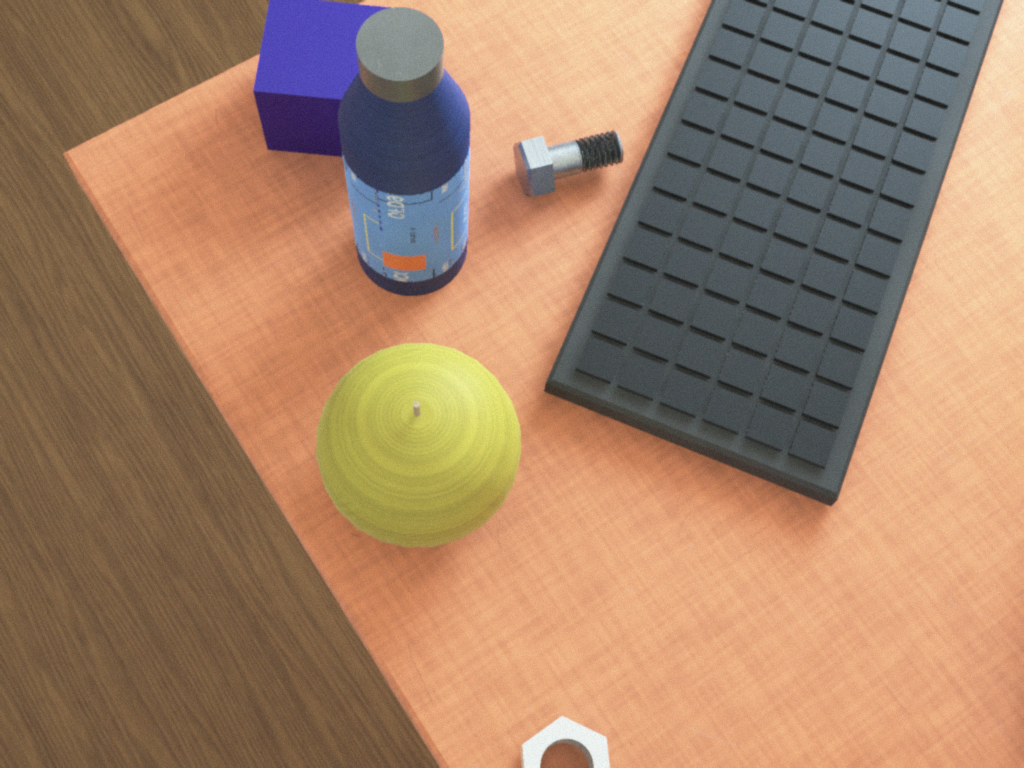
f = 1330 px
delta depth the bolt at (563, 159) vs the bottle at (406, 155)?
11.1 cm.

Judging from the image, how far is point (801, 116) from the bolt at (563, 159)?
11.3 cm.

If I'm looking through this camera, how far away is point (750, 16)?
62.5 cm.

